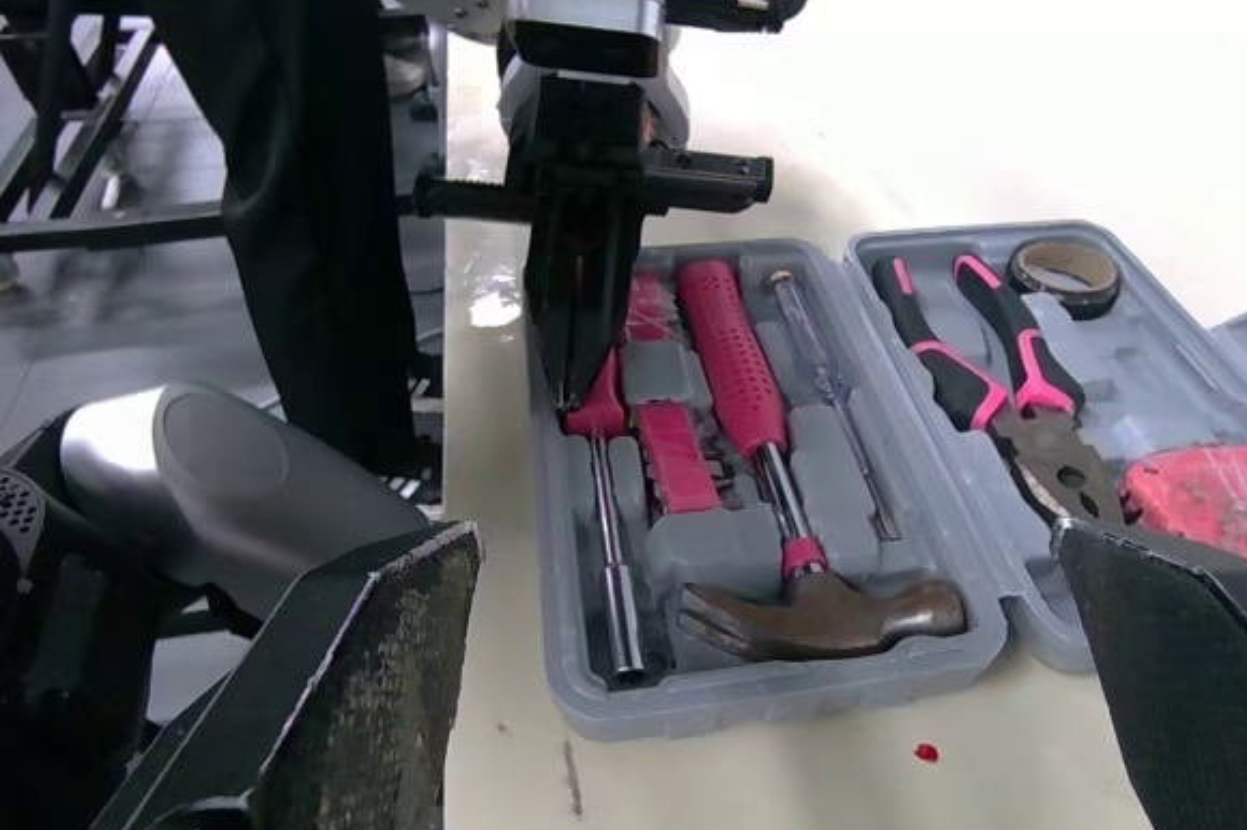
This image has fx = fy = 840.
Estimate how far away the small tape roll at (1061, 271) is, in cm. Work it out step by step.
Real span: about 4.4 cm
Endpoints: (1016, 249), (1116, 298)
Span in the image = sqrt((1116 - 1016)^2 + (298 - 249)^2) = 111 px
Distance = focal length * real span / span in the image = 840 * 4.4 / 111 = 33.3 cm
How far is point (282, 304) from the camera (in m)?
0.914
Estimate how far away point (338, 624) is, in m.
0.067
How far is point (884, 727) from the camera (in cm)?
21.8
